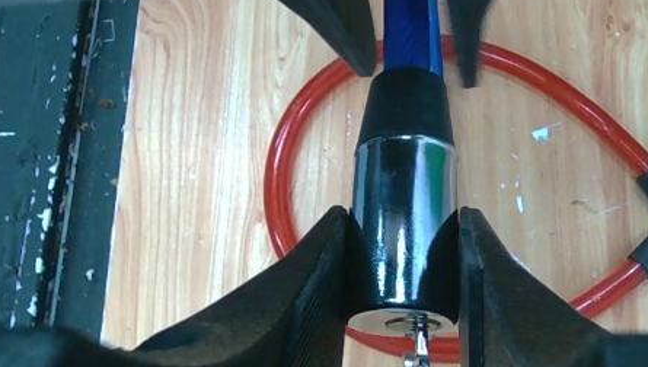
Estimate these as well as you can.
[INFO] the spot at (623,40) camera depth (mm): 338
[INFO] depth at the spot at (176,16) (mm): 360
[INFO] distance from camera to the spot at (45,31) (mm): 364
